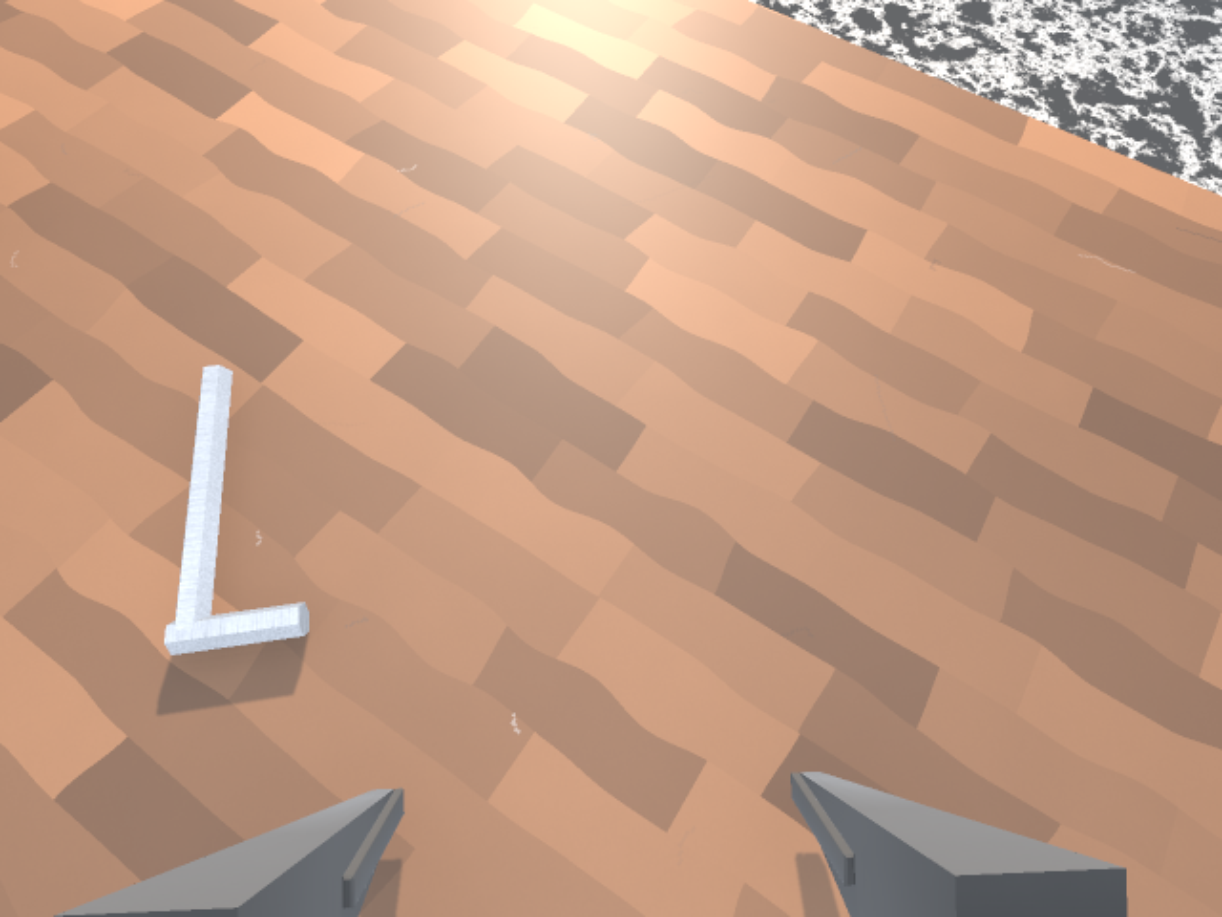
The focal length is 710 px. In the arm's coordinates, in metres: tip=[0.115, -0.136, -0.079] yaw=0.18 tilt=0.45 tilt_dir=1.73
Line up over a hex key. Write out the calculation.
Hex key: at (203, 545)
Spot straight below the gripper: (598, 792)
Error right in the picture ≈ -0.092 m
Error up in the picture ≈ 0.056 m
Picture right, in the arm's axes = (cos(yaw), sin(yaw)) = (cos(0.18), sin(0.18)) = (0.984, 0.179)
Picture up, in the arm's axes = (-sin(yaw), cos(yaw)) = (-0.179, 0.984)
Move = error right · picture right + error up · picture up = -0.092 · (0.984, 0.179) + 0.056 · (-0.179, 0.984) = (-0.101, 0.039) m
New position = tip + move = (0.115, -0.136) + (-0.101, 0.039) = (0.014, -0.097) m
Length of the move = √((-0.101)² + 0.039²) = 0.108 m
Lined up before moving (within 0.02 m)? 0.108 ≥ 0.02, so no
